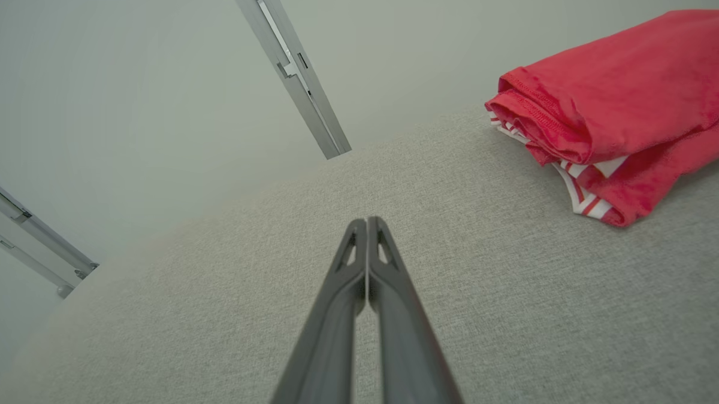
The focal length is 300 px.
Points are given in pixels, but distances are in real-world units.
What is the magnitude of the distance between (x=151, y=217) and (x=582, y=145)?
109.1cm

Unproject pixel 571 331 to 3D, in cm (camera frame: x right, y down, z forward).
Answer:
(11.4, 7.0, 15.8)

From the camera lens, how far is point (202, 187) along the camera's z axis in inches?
33.64

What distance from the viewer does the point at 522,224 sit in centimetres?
21.8

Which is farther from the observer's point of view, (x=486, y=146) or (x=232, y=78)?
(x=232, y=78)

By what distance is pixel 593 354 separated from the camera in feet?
0.484

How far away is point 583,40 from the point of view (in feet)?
2.067

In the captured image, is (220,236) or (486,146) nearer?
(486,146)

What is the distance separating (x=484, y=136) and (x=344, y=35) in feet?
1.491

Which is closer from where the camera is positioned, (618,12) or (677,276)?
(677,276)

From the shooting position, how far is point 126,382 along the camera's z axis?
0.262 meters

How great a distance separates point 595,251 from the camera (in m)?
0.183

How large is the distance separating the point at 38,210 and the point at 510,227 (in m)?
1.347

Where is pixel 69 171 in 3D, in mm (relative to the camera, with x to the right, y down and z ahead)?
(-849, -90, 824)

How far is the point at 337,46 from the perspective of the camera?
648 mm

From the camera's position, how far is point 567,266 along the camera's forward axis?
7.23 inches

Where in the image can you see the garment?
[619,102]

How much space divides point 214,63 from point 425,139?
0.559 m
